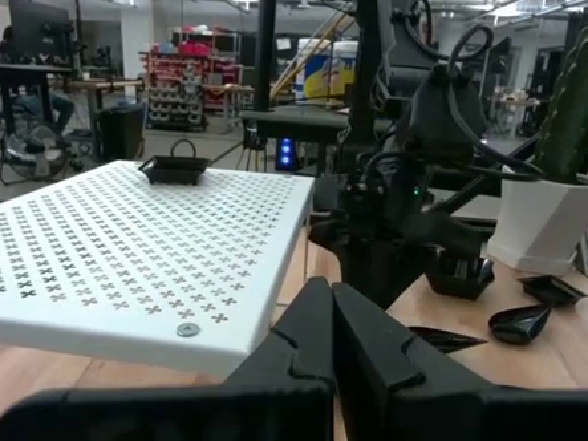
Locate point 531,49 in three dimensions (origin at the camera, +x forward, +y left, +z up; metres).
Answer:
(3.939, -2.191, 1.574)

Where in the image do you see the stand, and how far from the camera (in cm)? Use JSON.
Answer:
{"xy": [106, 247], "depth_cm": 25.8}

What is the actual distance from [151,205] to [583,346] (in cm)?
47.9

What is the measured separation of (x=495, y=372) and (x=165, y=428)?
45.8 cm

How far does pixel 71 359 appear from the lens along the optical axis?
1.266 feet

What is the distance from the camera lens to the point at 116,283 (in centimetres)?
21.8

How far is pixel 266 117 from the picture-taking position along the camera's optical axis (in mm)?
1097

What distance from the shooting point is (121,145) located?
11.659 ft

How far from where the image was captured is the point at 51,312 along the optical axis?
0.189 m

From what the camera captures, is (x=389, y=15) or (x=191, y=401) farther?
(x=389, y=15)

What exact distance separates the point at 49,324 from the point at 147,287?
4.9 centimetres

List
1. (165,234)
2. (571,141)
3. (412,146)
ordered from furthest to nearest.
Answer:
(571,141) → (412,146) → (165,234)

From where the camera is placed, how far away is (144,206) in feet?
1.096

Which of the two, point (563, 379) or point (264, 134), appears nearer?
point (563, 379)

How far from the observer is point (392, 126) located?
374mm

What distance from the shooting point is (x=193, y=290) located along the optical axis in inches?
8.60

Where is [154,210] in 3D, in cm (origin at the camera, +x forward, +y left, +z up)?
(32.9, 10.7, 0.8)

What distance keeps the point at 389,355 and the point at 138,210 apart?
0.960 feet
